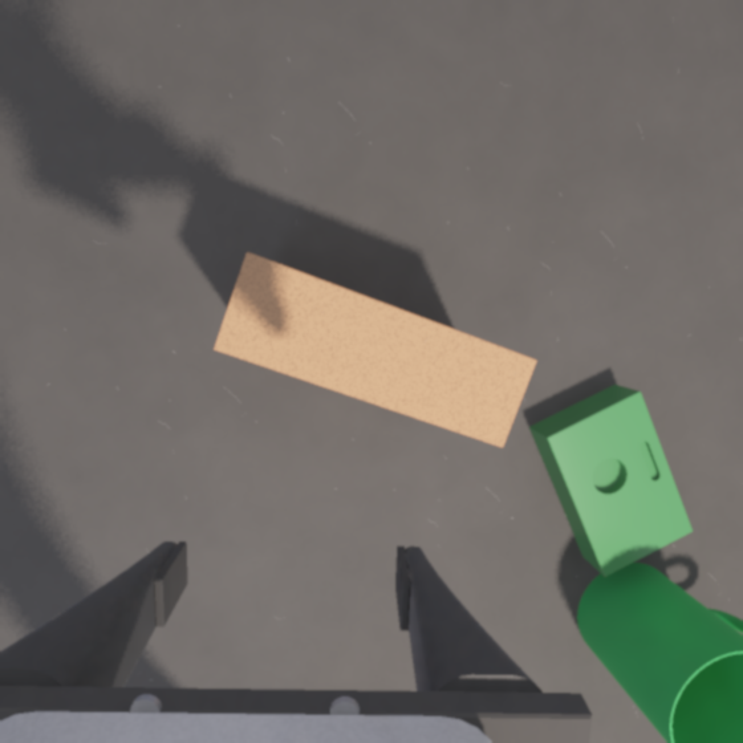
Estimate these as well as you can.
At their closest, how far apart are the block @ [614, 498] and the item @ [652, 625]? roughly 2 centimetres
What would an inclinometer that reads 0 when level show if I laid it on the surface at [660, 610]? roughly 90°
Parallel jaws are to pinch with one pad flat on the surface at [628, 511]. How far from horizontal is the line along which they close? roughly 90°
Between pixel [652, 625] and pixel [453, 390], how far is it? roughly 28 centimetres
